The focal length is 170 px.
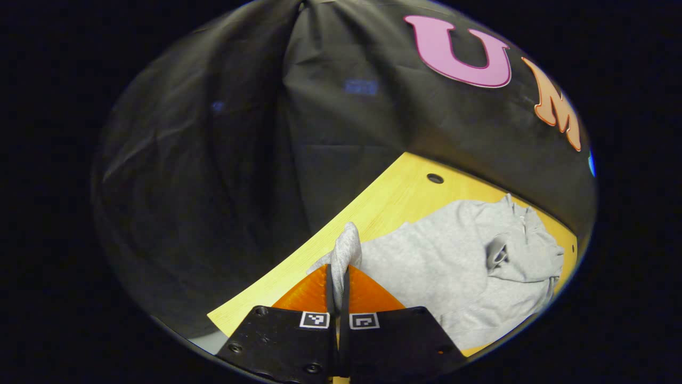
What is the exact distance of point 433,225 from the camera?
0.281m

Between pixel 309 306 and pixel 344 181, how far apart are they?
626mm

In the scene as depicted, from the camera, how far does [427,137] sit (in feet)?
1.579

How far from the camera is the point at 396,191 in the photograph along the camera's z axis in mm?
388

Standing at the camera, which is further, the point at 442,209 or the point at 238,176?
the point at 238,176

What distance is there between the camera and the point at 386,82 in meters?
0.403

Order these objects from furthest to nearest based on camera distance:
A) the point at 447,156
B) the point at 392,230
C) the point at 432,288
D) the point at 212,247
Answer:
1. the point at 447,156
2. the point at 212,247
3. the point at 392,230
4. the point at 432,288

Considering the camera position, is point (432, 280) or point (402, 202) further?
point (402, 202)

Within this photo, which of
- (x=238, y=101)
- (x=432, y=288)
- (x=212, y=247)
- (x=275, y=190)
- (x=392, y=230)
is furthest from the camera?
(x=275, y=190)

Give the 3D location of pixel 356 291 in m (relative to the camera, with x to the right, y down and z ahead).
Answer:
(0.010, 0.070, 0.094)

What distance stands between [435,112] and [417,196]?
0.307m

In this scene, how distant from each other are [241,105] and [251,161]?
0.675 feet

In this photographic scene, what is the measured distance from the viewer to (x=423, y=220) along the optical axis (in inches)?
11.60

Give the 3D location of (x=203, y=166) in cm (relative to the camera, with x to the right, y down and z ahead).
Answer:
(-34.4, -8.3, 32.2)

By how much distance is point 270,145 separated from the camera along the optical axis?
532 millimetres

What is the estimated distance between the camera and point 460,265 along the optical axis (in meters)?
0.199

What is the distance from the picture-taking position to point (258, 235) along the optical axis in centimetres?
60.7

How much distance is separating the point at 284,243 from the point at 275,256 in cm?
9.1

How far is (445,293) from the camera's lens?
0.169 m

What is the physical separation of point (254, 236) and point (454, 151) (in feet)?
2.627

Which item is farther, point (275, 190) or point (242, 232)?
point (275, 190)

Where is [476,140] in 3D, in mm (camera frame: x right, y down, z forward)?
(419, -194, 378)

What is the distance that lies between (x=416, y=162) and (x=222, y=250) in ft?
2.429
